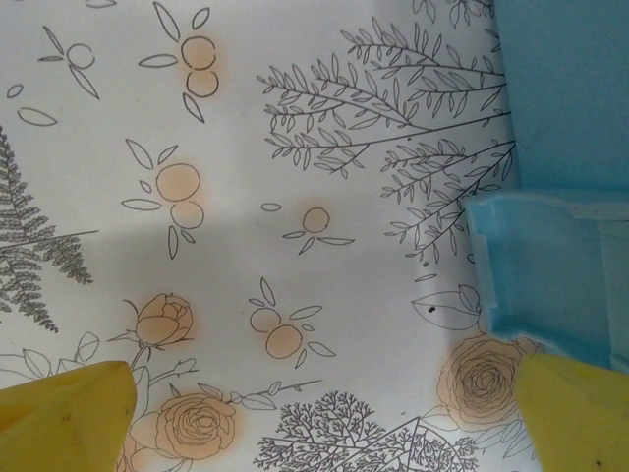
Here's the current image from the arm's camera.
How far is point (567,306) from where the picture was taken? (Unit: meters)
Around 0.107 meters

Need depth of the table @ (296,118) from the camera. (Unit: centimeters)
Around 11.4 centimeters

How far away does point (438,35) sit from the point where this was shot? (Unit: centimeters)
Around 11.4 centimeters

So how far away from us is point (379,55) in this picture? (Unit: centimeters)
Around 11.4 centimeters

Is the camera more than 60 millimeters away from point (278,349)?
Yes

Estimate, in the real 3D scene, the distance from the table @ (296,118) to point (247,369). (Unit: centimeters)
Around 8.3 centimeters

